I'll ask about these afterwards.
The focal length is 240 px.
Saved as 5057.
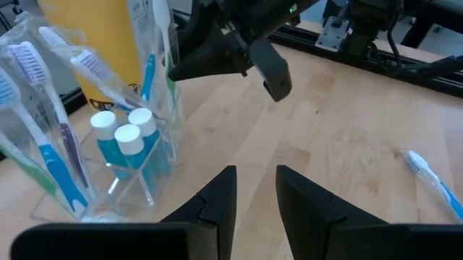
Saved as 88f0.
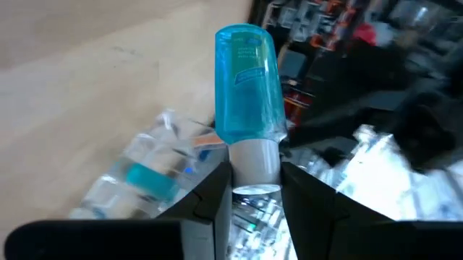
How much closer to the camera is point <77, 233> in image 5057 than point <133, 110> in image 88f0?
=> 0.231 metres.
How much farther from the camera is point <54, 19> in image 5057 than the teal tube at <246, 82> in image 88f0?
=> 0.134 metres.
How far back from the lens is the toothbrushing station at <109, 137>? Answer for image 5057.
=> 0.224 metres.
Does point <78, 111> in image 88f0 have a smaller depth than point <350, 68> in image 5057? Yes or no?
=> Yes.
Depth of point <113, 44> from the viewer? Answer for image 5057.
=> 0.262 metres.
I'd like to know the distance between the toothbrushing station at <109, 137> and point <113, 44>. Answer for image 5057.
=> 0.112 metres.
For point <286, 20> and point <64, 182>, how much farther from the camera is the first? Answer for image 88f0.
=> 1.702 metres.
